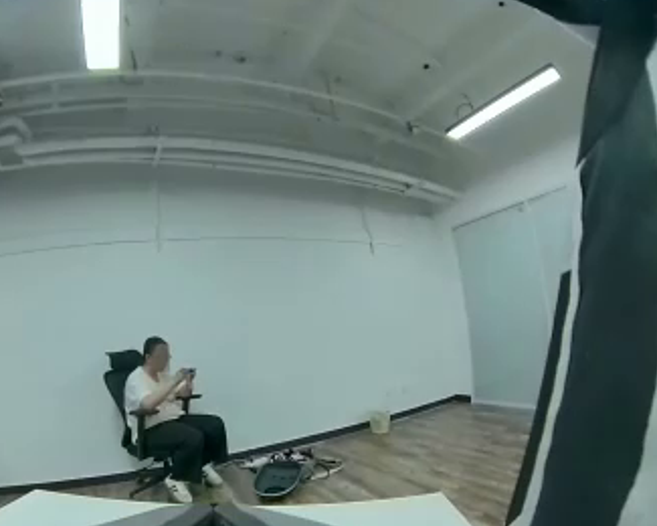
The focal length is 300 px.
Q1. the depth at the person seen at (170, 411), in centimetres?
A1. 189.0 centimetres

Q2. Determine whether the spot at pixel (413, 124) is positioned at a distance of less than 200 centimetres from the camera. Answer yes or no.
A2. no

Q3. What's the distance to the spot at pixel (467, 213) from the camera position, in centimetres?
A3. 444.4 centimetres

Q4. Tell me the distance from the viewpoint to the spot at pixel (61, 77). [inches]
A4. 57.8 inches

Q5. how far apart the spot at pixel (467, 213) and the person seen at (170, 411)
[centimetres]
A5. 438.3 centimetres

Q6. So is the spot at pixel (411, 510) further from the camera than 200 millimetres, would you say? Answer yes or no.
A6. yes

